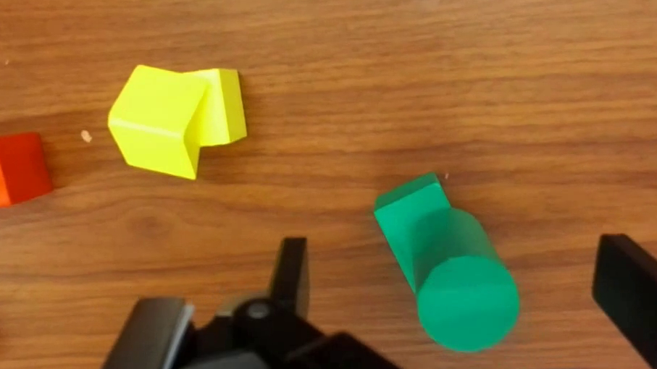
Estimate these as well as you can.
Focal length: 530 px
I'd like the distance from the camera to the green cylindrical block seen at (468, 305).
Options: 17.1 centimeters | 8.0 centimeters | 5.5 centimeters | 11.7 centimeters
-> 17.1 centimeters
What's farther from the viewpoint: the spot at pixel (618, 106) or the spot at pixel (59, 148)?
Options: the spot at pixel (618, 106) | the spot at pixel (59, 148)
-> the spot at pixel (59, 148)
Does the spot at pixel (220, 346) or the spot at pixel (234, 32) sit farther from the camera?
Options: the spot at pixel (220, 346) | the spot at pixel (234, 32)
-> the spot at pixel (234, 32)
Report the depth value at the spot at pixel (453, 87).
Options: 10.7 centimeters | 23.0 centimeters | 5.0 centimeters | 2.3 centimeters
-> 23.0 centimeters
